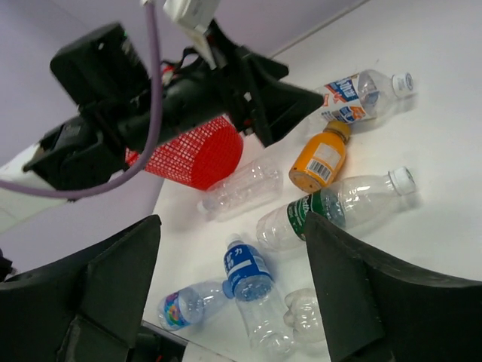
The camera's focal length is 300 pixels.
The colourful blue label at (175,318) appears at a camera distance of 20.0 inches.
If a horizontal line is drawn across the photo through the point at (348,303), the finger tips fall above it.
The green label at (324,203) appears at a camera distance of 15.3 inches.
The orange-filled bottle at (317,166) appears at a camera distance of 16.7 inches.
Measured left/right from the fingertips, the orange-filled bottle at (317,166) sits 4.5 inches right.
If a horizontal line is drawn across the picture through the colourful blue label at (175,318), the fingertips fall above it.
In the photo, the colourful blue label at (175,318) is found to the left of the gripper.
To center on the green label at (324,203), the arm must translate right.
